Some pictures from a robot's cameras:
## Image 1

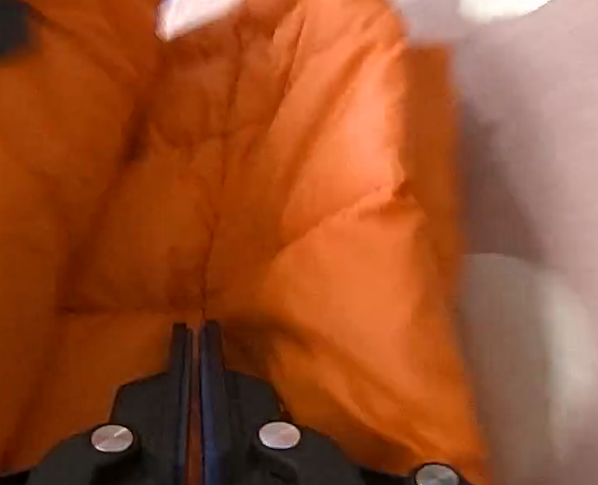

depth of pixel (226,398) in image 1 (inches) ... 3.7
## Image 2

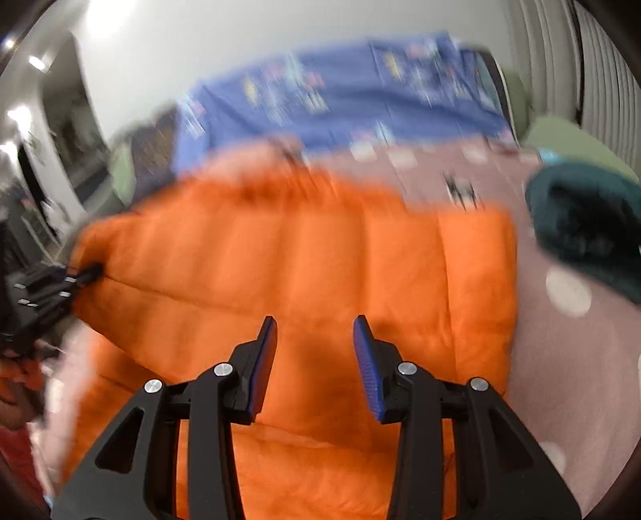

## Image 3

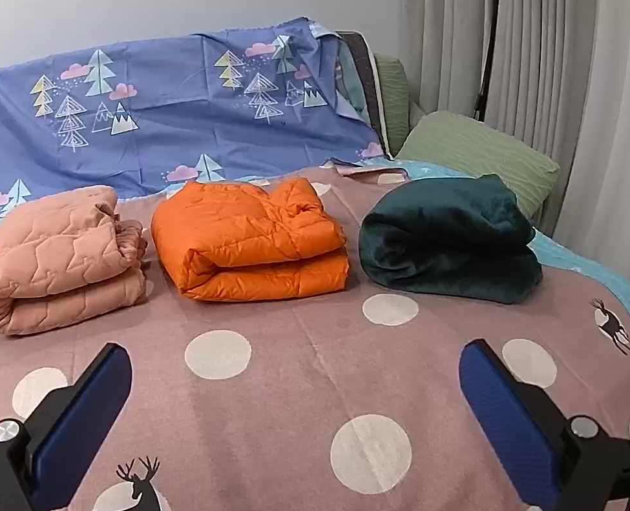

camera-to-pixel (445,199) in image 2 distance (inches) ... 16.1
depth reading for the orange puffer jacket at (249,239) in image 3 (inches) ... 19.2
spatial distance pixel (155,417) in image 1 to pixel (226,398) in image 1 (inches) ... 0.6
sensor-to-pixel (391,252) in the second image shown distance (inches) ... 6.6
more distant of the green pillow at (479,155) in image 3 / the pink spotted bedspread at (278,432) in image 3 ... green pillow
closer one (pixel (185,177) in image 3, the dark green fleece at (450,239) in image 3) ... dark green fleece at (450,239) in image 3
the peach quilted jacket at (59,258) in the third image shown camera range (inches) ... 15.3
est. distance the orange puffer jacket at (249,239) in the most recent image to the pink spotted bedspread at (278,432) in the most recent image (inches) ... 9.6
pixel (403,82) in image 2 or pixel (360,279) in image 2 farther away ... pixel (403,82) in image 2
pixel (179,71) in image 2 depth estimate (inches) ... 34.1
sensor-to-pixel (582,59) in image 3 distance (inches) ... 28.4
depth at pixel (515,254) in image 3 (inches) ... 18.5
